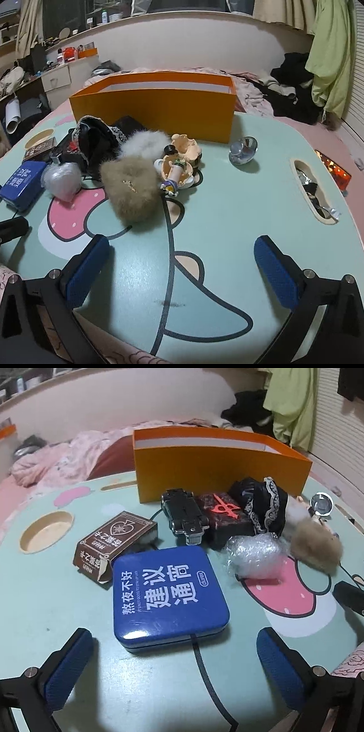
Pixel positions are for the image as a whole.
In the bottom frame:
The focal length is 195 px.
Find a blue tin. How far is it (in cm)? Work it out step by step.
Location: (169, 593)
Edges: (112, 605), (219, 586)
Span in pixels = sqrt((219 - 112)^2 + (605 - 586)^2) = 109 px
True span: about 6.3 cm
Depth = focal length * true span / span in pixels = 195 * 6.3 / 109 = 11.3 cm
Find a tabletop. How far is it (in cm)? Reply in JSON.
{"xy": [18, 612], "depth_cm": 12.1}
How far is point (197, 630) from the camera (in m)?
0.097
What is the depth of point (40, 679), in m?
0.057
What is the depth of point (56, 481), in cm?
49.8
